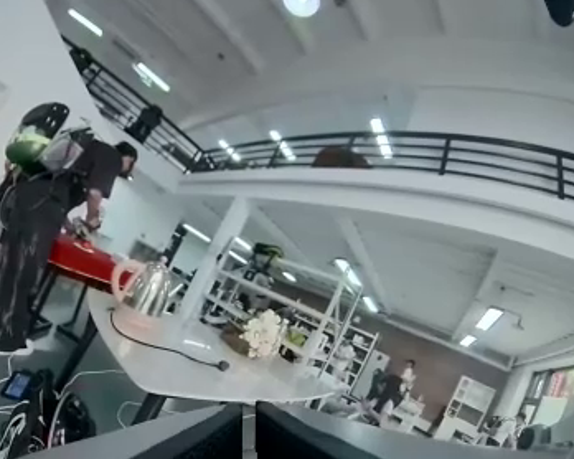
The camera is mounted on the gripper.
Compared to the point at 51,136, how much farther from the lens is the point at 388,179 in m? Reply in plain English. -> Subtracting the depth of the point at 51,136 from that of the point at 388,179 gives 1.78 metres.
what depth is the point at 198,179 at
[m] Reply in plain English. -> Relative to the camera, the point at 198,179 sits at a depth of 4.78 metres.
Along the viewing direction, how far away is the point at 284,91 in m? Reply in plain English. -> Looking through the camera, the point at 284,91 is about 5.18 metres away.
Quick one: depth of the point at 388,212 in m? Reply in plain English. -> Along the camera's viewing axis, the point at 388,212 is 2.56 metres out.
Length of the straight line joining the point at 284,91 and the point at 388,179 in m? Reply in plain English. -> Taking depth into account, the point at 284,91 and the point at 388,179 are 3.60 metres apart.
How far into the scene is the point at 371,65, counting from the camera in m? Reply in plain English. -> The range from the camera to the point at 371,65 is 4.23 metres.
